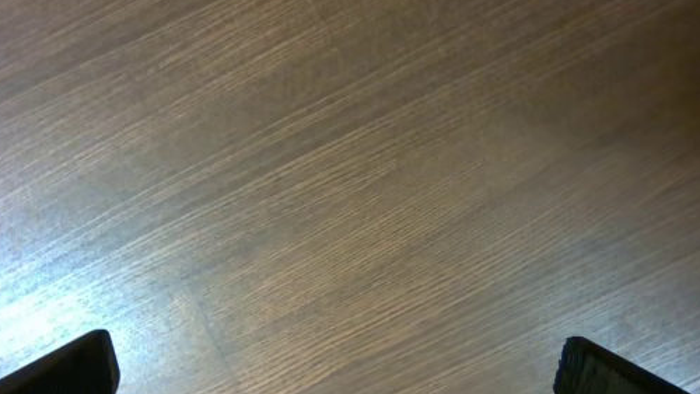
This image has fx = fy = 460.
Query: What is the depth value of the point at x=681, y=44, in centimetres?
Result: 29.8 cm
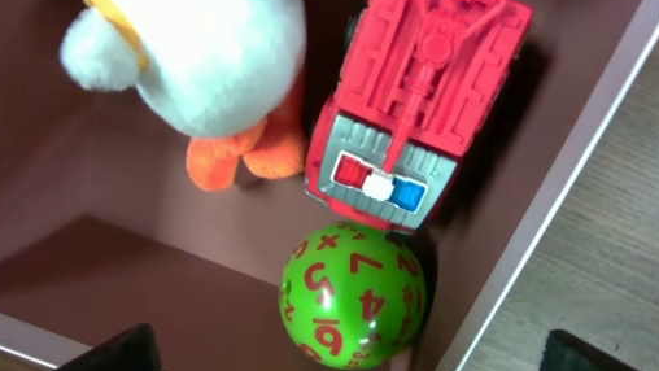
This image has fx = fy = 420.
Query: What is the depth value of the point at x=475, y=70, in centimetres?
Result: 11.8 cm
